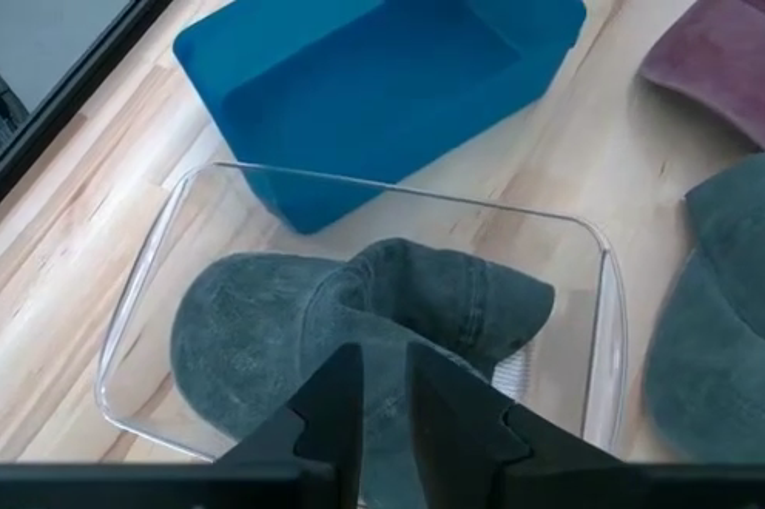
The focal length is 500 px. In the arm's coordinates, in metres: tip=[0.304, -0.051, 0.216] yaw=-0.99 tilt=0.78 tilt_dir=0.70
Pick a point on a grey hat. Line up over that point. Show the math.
Grey hat: pixel (739, 353)
Spot straight below the gripper: (396, 434)
Error right in the picture: about 0.187 m
Error up in the picture: about 0.048 m
Picture right, in the arm's axes = (cos(yaw), sin(yaw)) = (cos(-0.99), sin(-0.99)) = (0.549, -0.836)
Picture up, in the arm's axes = (-sin(yaw), cos(yaw)) = (0.836, 0.549)
Move = error right * picture right + error up * picture up = 0.187 * (0.549, -0.836) + 0.048 * (0.836, 0.549) = (0.143, -0.130) m
Goal = tip + move = (0.304, -0.051) + (0.143, -0.130) = (0.447, -0.181) m
Length of the move = sqrt(0.143^2 + (-0.130)^2) = 0.193 m
Lined up before the move (within 0.02 m)? 0.193 >= 0.02, so no
